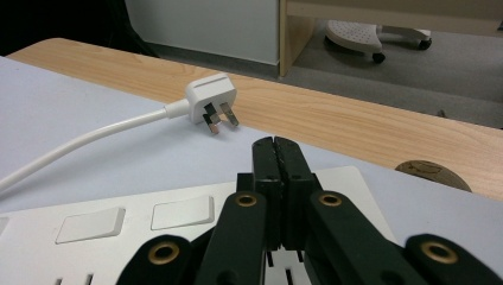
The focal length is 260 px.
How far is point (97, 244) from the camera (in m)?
0.115
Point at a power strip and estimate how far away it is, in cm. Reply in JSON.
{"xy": [70, 244], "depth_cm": 11.5}
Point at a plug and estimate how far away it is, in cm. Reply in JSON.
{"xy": [210, 92], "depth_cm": 18.1}
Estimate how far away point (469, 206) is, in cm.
14.3
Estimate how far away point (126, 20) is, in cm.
120.0
